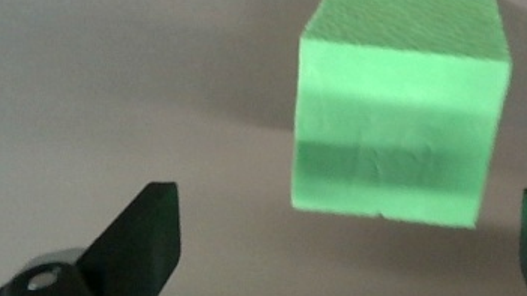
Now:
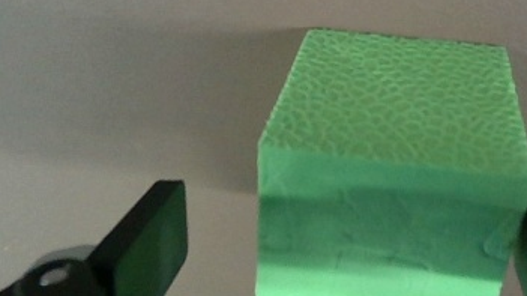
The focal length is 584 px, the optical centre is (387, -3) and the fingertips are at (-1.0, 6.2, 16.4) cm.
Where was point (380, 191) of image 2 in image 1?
[393, 76]
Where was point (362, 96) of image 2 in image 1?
[379, 18]
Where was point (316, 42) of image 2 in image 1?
out of view
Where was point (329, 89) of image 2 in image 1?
[352, 13]
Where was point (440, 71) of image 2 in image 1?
[441, 6]
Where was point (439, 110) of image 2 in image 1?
[439, 27]
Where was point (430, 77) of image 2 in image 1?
[432, 9]
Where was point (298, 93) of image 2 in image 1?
[328, 14]
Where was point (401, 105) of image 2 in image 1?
[409, 24]
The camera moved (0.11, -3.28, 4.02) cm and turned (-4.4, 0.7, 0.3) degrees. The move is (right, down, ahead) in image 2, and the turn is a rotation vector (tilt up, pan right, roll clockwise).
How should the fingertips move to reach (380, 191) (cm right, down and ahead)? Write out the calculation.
Same point in image 1: (393, 76)
Lens distortion: small
Without the rotation = (393, 76) rotated by (4.4, -0.7, -0.3) degrees = (386, 31)
Disparity in y = 31 - 191 = -160 px
Pixels from centre = 31 - (-3) = 34 px
Depth = (focal length × move down - pixels from centre × move ahead) / disparity = (584 × (-3.28) - 34 × 4.02) / (-160) = (-1915.52 - 136.68) / (-160) = -2052.2 / (-160) = 12.8 cm
Right of the camera = (x - centre x) × depth / focal length = (380 - 387) × 12.8 / 584 = -0.2 cm
Down from the camera = (y - centre y) × depth / focal length = (191 - (-3)) × 12.8 / 584 = 4.3 cm
Offset = (right, down, depth) - fingertips = (-0.2, 4.3, 12.8) - (-1.0, 6.2, 16.4) = (0.8, -1.9, -3.6) cm
Would closing now pinch that exact spot? no
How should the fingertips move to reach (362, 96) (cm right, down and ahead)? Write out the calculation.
Same point in image 1: (379, 18)
Lens distortion: small
Without the rotation = (379, 18) rotated by (4.4, -0.7, -0.3) degrees = (372, -27)
Disparity in y = -27 - 96 = -123 px
Pixels from centre = -27 - (-3) = -24 px
Depth = (focal length × move down - pixels from centre × move ahead) / disparity = (584 × (-3.28) - (-24) × 4.02) / (-123) = (-1915.52 - (-96.48)) / (-123) = -1819.04 / (-123) = 14.8 cm
Right of the camera = (x - centre x) × depth / focal length = (362 - 387) × 14.8 / 584 = -0.6 cm
Down from the camera = (y - centre y) × depth / focal length = (96 - (-3)) × 14.8 / 584 = 2.5 cm
Offset = (right, down, depth) - fingertips = (-0.6, 2.5, 14.8) - (-1.0, 6.2, 16.4) = (0.4, -3.7, -1.6) cm
Would closing now pinch that exact spot? no
